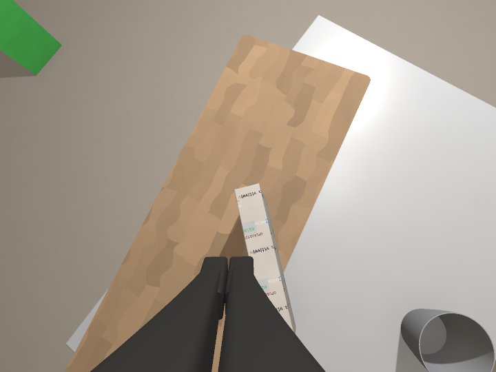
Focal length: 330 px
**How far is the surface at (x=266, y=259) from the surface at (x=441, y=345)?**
28.3 cm.

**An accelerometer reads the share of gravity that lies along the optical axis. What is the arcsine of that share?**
75 degrees.

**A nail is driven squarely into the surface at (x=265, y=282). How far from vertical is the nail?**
0 degrees.

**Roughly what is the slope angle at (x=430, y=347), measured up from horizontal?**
0 degrees.

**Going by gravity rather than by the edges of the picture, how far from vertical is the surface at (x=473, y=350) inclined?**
5 degrees.

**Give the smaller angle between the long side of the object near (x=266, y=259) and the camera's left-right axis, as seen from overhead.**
78 degrees.

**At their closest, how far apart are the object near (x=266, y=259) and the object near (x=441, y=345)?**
14.1 cm.

